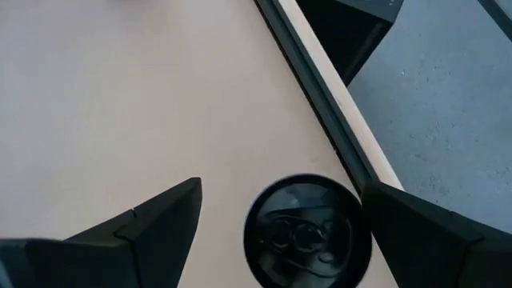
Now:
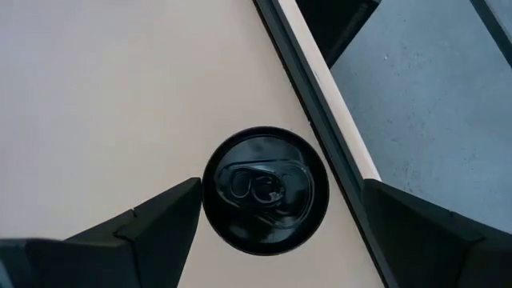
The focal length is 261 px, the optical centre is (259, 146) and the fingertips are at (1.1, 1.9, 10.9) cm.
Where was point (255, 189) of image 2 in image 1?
[296, 238]
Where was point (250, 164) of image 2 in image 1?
[289, 212]
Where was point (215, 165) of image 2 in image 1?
[255, 214]
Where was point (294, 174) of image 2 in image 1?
[333, 221]
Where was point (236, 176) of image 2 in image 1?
[276, 224]
